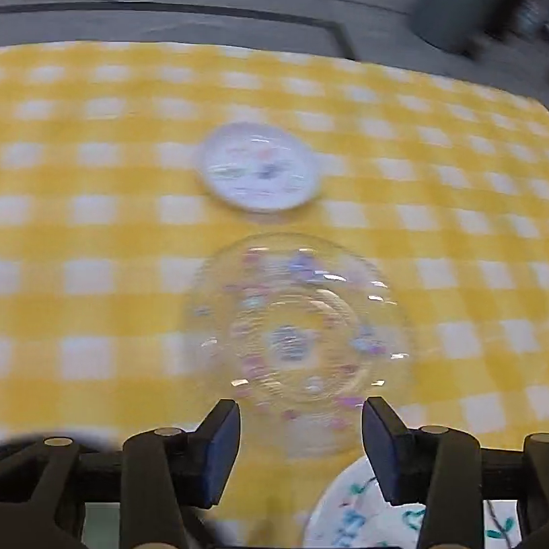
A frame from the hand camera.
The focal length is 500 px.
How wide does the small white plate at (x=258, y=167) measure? ~9.4 cm
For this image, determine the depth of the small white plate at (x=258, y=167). ~38.2 cm
